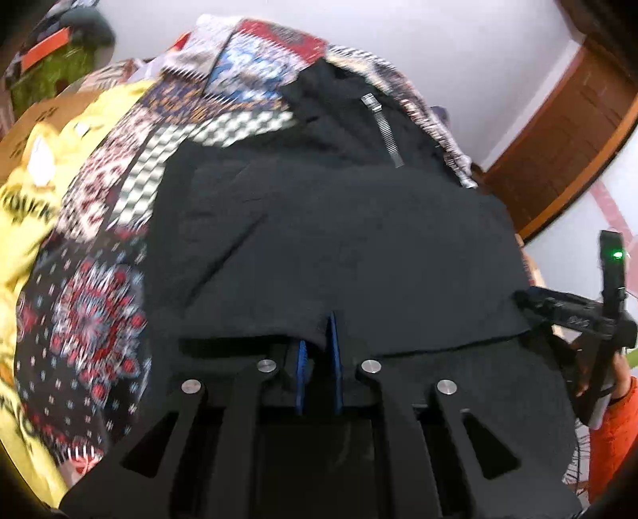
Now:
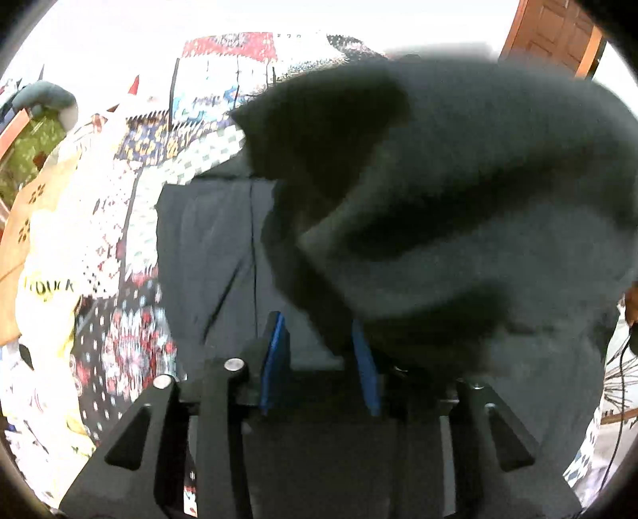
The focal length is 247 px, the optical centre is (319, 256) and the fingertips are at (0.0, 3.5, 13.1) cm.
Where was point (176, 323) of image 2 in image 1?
[152, 294]
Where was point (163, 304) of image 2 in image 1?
[144, 269]
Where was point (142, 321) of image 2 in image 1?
[114, 279]
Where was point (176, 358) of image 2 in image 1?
[141, 334]
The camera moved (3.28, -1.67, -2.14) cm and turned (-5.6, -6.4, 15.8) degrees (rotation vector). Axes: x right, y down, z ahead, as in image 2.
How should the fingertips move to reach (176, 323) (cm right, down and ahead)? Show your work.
Match in image 1: (152, 294)
Lens distortion: too large to triangulate
Depth ≈ 17.7 cm
Right of the camera ≈ -12.1 cm
Down from the camera ≈ 5.7 cm
Offset = (right, down, depth) − fingertips = (-12.1, 5.7, 17.7) − (0.0, 3.5, 13.1) = (-12.1, 2.2, 4.6) cm
Between the fingers? no
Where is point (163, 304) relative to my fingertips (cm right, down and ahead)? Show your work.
Match in image 1: (144, 269)
Lens distortion: too large to triangulate
Depth ≈ 18.5 cm
Right of the camera ≈ -13.9 cm
Down from the camera ≈ 4.4 cm
Offset = (right, down, depth) − fingertips = (-13.9, 4.4, 18.5) − (0.0, 3.5, 13.1) = (-13.9, 0.9, 5.4) cm
Between the fingers? no
